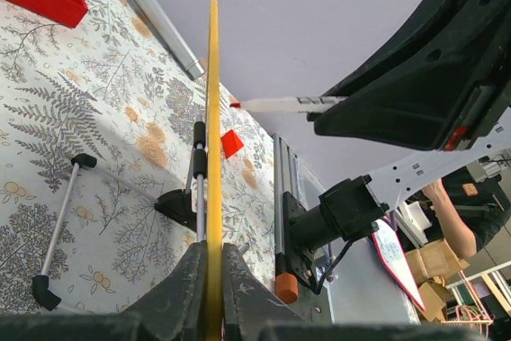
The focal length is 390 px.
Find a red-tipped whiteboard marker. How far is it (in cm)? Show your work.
Pixel: (313, 104)
Edges: (230, 104), (335, 104)
Size in pixels = 335 - 230 = 105 px
True size ~ 6.8 cm
Distance from the camera = focal length * true size / size in pixels = 390 * 6.8 / 105 = 25.3 cm
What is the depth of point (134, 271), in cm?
34.6
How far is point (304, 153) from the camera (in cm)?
91.8
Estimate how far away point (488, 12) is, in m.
0.191
